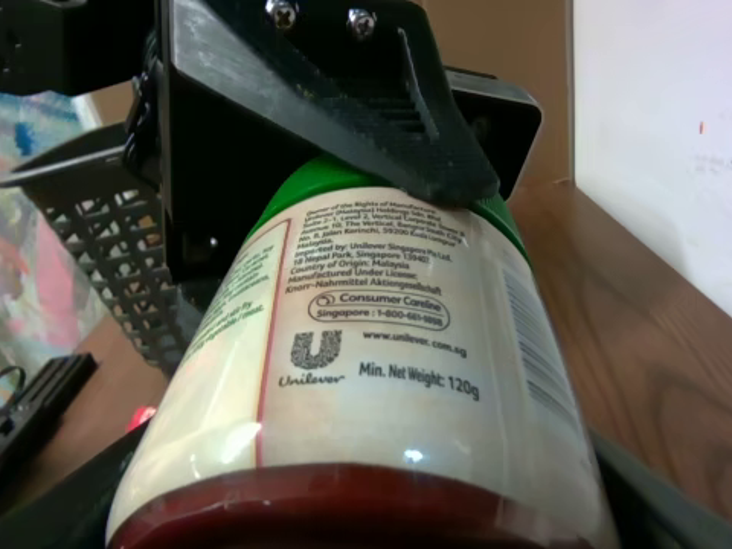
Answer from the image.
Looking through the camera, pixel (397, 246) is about 2.9 in away.
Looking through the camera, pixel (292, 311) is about 2.6 in away.
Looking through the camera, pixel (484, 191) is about 3.4 in away.
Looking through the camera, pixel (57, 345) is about 44.1 in away.
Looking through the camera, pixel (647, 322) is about 20.2 in away.
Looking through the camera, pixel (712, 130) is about 19.5 in away.
